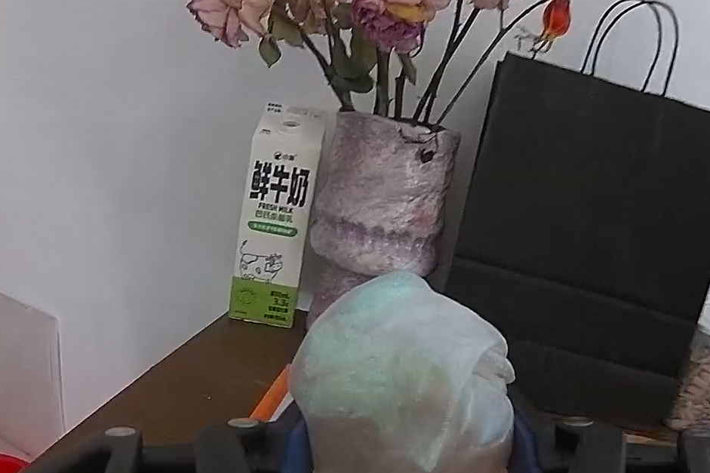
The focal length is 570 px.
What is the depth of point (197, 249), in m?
0.69
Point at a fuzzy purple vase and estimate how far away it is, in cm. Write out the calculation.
Pixel: (382, 207)
Opposite edges: (312, 209), (438, 234)
Apparent size = √((438 - 312)² + (234 - 209)²) = 128 px
Physical size ≈ 12.6 cm
Depth = focal length · physical size / apparent size = 570 · 12.6 / 128 = 56.1 cm
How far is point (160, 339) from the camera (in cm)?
73.2
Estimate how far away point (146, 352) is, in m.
0.74
